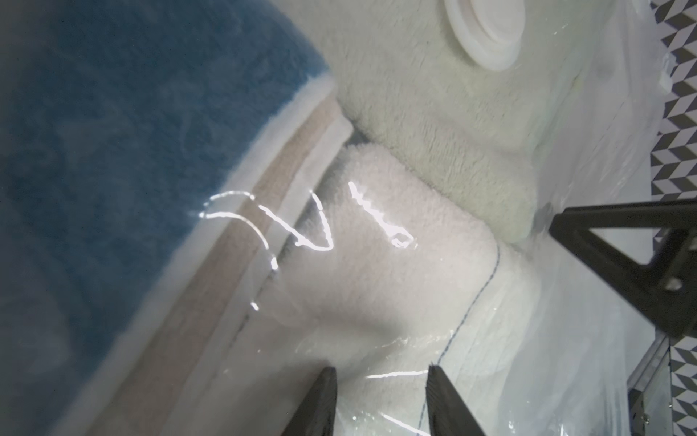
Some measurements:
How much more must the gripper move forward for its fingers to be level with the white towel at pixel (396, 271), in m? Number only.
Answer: 0.020
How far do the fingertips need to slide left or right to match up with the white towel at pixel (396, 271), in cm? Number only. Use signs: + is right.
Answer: 1.5
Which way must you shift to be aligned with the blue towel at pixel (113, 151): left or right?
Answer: left
